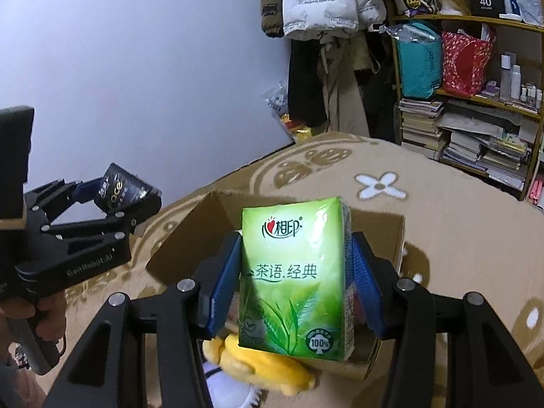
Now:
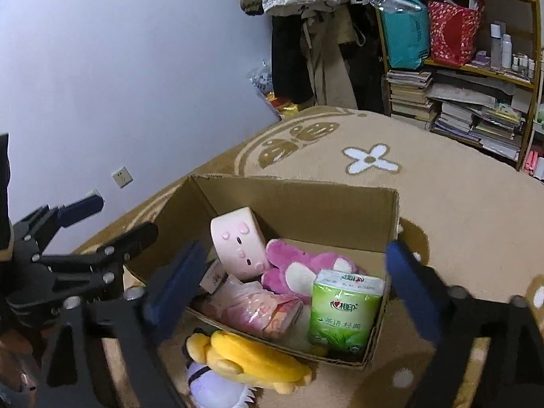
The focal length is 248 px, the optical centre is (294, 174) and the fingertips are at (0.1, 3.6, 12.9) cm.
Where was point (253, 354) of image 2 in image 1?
[265, 357]
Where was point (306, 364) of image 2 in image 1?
[311, 371]
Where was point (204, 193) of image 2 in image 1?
[224, 208]
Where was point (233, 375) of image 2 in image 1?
[244, 375]
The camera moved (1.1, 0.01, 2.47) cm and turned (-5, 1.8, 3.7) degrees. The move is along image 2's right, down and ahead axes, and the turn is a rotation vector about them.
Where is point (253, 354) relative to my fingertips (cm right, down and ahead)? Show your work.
Same point in image 1: (265, 357)
Lens distortion: large, but it mostly cancels out here
Corrected for the turn = (265, 357) rotated by (5, -1.8, -3.7) degrees = (270, 328)
Shift in y = 328 - 354 = -26 px
Pixels from centre = 328 - 174 = 154 px
Depth = (focal length * move down - pixels from centre * move ahead) / shift = (248 * 0.01 - 154 * 2.47) / (-26) = (2.48 - 380.38) / (-26) = -377.9 / (-26) = 14.5 cm
Right of the camera: about -3.0 cm
Down from the camera: about 13.3 cm
Offset = (right, down, depth) - fingertips = (-3.0, 13.3, 14.5) - (0.1, 3.6, 12.9) = (-3.1, 9.7, 1.6) cm
Would closing now pinch that exact spot? no
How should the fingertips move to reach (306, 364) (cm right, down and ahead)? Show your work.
Same point in image 1: (311, 371)
Lens distortion: too large to triangulate
Depth by eye: about 18.6 cm
Right of the camera: about 1.1 cm
Down from the camera: about 18.3 cm
Offset = (right, down, depth) - fingertips = (1.1, 18.3, 18.6) - (0.1, 3.6, 12.9) = (1.0, 14.7, 5.7) cm
Would closing now pinch that exact spot? no
